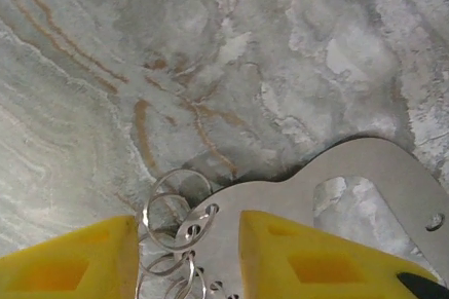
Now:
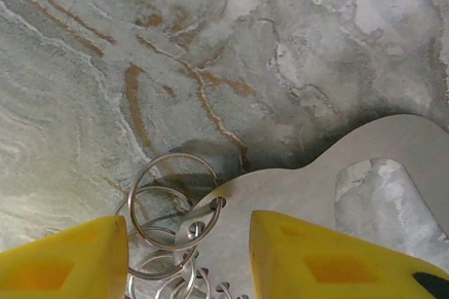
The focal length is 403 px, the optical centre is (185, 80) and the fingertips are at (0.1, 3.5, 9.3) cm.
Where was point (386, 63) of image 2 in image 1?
[355, 97]
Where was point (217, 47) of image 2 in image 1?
[211, 85]
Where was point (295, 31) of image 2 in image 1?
[276, 72]
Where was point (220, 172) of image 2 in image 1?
[214, 189]
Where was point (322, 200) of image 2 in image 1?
[302, 212]
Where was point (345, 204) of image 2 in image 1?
[325, 220]
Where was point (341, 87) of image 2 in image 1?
[317, 118]
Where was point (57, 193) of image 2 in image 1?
[74, 206]
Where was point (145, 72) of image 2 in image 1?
[151, 105]
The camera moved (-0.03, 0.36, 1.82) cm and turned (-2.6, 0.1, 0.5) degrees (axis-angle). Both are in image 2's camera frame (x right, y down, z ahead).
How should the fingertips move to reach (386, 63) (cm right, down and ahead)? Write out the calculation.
Same point in image 1: (355, 97)
Lens distortion: small
Corrected for the turn = (355, 97) rotated by (2.6, -0.1, -0.5) degrees = (354, 77)
Parallax in x = 354 − 386 = -32 px
Pixels from centre = 354 − 185 = 169 px
Depth = (focal length × move right − pixels from centre × move ahead) / parallax = (403 × (-0.03) − 169 × 1.82) / (-32) = (-12.09 − 307.58) / (-32) = -319.67 / (-32) = 10.0 cm
Right of the camera = (x − centre x) × depth / focal length = (386 − 185) × 10.0 / 403 = 5.0 cm
Down from the camera = (y − centre y) × depth / focal length = (63 − 80) × 10.0 / 403 = -0.4 cm
From the fingertips = (right, down, depth) − fingertips = (5.0, -0.4, 10.0) − (0.1, 3.5, 9.3) = (4.9, -3.9, 0.7) cm
Is that point where the fingertips would close? no
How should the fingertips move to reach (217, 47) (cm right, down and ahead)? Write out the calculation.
Same point in image 1: (211, 85)
Lens distortion: small
Corrected for the turn = (211, 85) rotated by (2.6, -0.1, -0.5) degrees = (210, 66)
Parallax in y = 66 − 47 = 19 px
Pixels from centre = 66 − 80 = -14 px
Depth = (focal length × move down − pixels from centre × move ahead) / parallax = (403 × 0.36 − (-14) × 1.82) / 19 = (145.08 − (-25.48)) / 19 = 170.56 / 19 = 9.0 cm
Right of the camera = (x − centre x) × depth / focal length = (217 − 185) × 9.0 / 403 = 0.7 cm
Down from the camera = (y − centre y) × depth / focal length = (47 − 80) × 9.0 / 403 = -0.7 cm
From the fingertips = (right, down, depth) − fingertips = (0.7, -0.7, 9.0) − (0.1, 3.5, 9.3) = (0.6, -4.2, -0.3) cm
Is that point where the fingertips would close? no
